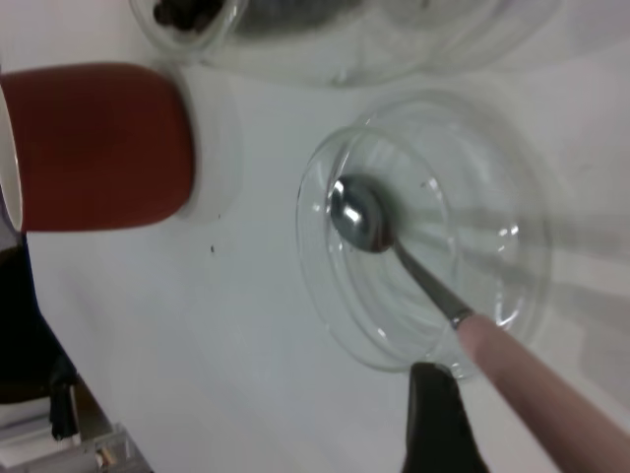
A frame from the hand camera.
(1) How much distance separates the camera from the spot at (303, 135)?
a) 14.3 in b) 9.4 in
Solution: b
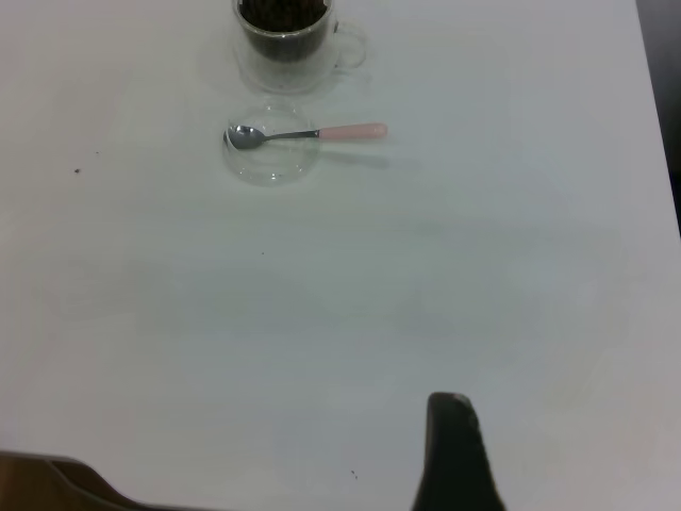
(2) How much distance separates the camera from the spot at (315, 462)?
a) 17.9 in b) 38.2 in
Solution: a
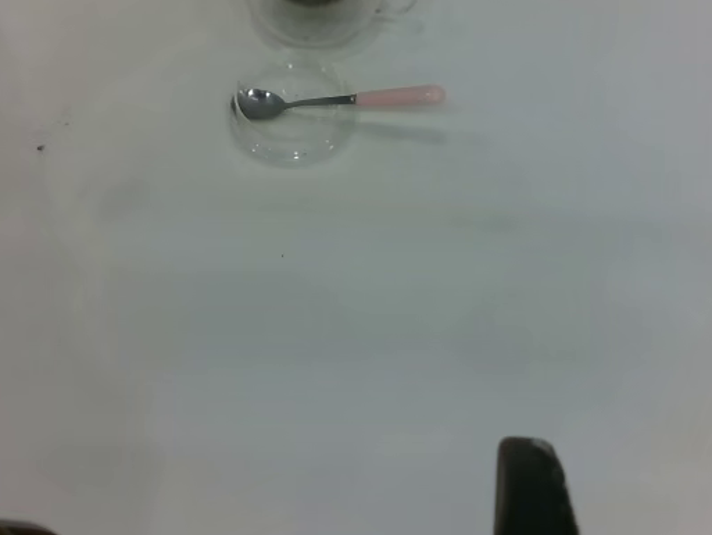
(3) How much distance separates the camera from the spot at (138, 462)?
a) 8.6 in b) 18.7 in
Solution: b
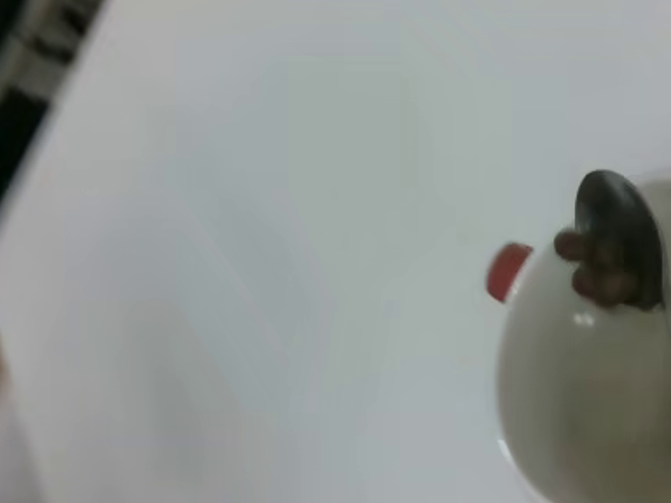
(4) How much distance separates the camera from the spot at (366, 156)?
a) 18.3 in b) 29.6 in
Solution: a
